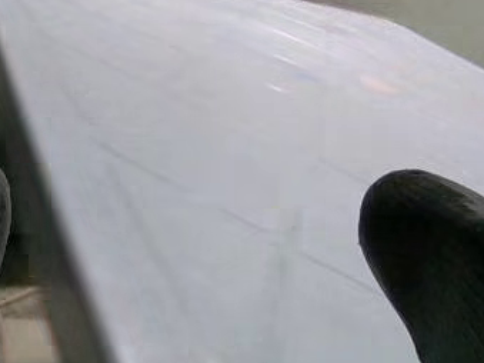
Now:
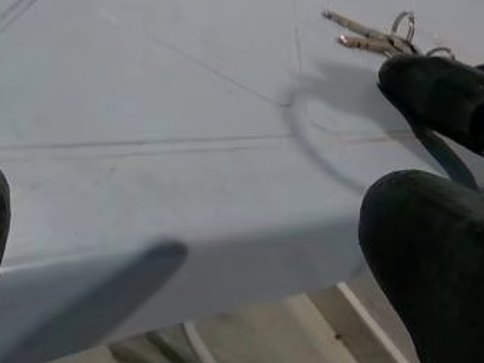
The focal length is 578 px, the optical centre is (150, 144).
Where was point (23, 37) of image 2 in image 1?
[301, 319]
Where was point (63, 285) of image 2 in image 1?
out of view
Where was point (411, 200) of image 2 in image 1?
on the gripper
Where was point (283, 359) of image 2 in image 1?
out of view
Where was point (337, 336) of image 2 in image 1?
out of view
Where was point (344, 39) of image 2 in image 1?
out of view
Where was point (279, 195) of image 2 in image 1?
out of view
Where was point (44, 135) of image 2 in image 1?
out of view
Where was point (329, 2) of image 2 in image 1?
out of view
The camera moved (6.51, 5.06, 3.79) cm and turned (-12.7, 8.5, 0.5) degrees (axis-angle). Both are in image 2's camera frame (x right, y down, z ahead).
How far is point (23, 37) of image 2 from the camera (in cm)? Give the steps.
Same point in image 1: (301, 319)
Lens distortion: small
Without the rotation = (301, 319) rotated by (12.7, -8.5, -0.5) degrees = (209, 182)
Shift in x = 209 - 23 = 186 px
Pixels from centre = 209 - 150 = 59 px
Depth = (focal length * move right - pixels from centre * move ahead) / shift = (578 * 6.51 - 59 * 3.79) / 186 = (3762.78 - 223.61) / 186 = 3539.17 / 186 = 19.0 cm
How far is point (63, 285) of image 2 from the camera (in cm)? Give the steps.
Same point in image 1: out of view, so can't triangulate
Depth ~ 12.9 cm
